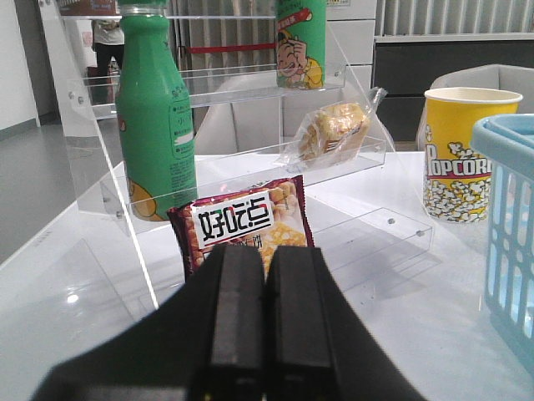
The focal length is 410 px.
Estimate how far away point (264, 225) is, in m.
0.387
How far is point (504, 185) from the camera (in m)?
0.338
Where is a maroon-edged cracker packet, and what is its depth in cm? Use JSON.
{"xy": [245, 225], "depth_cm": 37.6}
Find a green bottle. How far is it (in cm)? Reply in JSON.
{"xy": [153, 117], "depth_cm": 35.3}
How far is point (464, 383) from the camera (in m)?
0.327
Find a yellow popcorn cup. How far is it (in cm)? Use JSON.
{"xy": [462, 154], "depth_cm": 54.9}
